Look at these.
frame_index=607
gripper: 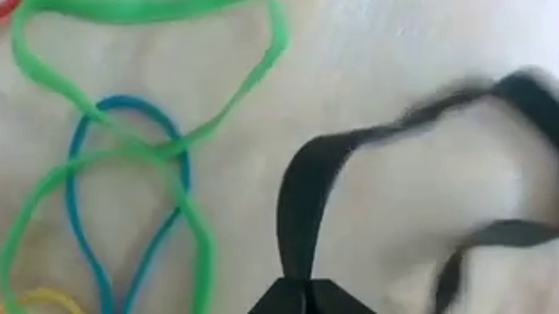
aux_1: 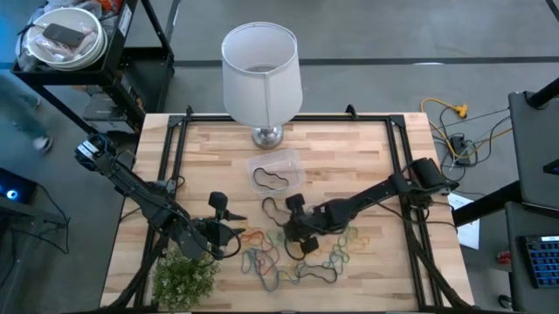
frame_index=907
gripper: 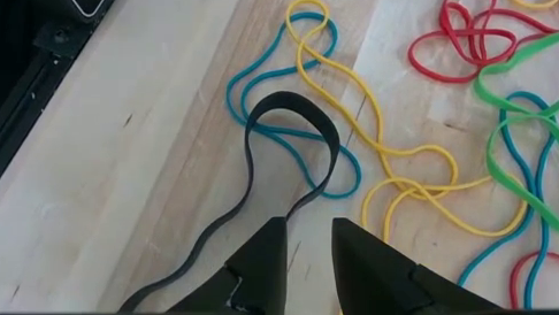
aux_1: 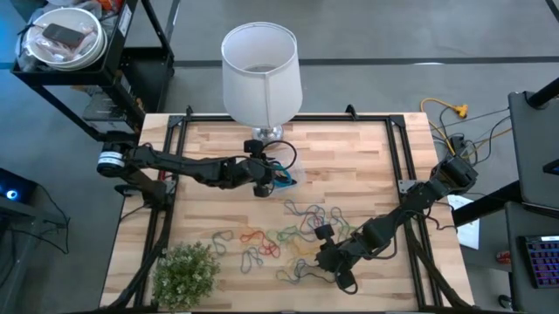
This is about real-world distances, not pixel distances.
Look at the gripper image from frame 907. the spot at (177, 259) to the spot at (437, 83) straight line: 16.5cm
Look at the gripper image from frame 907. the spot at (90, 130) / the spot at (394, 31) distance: 17.5cm
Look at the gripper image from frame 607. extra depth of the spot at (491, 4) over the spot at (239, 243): 5.5cm
